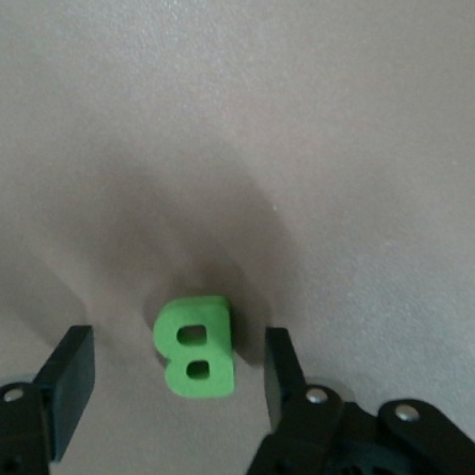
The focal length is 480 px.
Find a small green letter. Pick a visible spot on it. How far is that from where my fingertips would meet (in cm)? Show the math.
Where the fingertips would meet: at (177, 367), depth ≈ 16.4 cm
Small green letter: at (191, 326), depth ≈ 15.8 cm
Ahead = object depth - fingertip depth = 15.8 - 16.4 = -0.6 cm
Right of the fingertips ≈ 0.5 cm
Down from the fingertips ≈ -1.6 cm
Distance = sqrt(ahead^2 + right^2 + down^2) = sqrt((-0.6)^2 + 0.5^2 + (-1.6)^2) = 1.8 cm
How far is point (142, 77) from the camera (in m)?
0.15
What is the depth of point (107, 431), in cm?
16.6
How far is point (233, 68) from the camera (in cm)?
14.9
